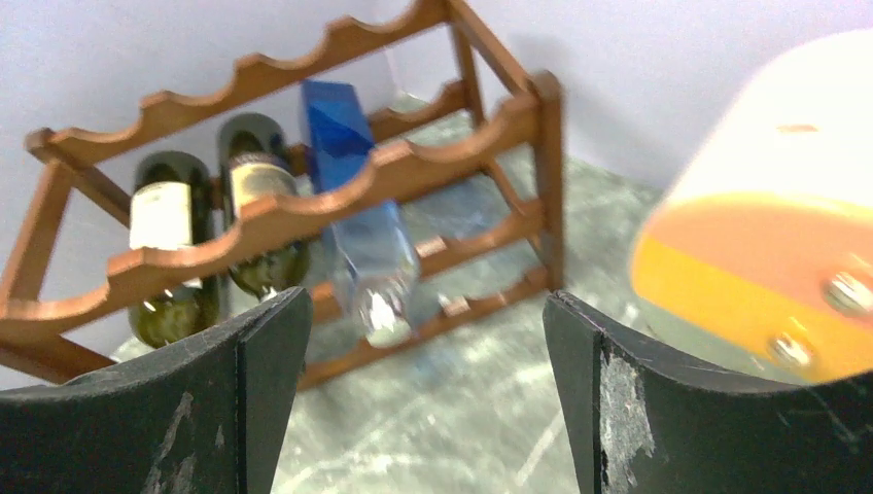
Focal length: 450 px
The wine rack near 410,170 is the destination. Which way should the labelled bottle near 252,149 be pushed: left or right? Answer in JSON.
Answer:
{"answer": "right"}
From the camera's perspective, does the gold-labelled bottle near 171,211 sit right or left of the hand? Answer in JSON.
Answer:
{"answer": "left"}
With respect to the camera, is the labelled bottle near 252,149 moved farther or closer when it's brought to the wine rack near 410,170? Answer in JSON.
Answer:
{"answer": "closer"}
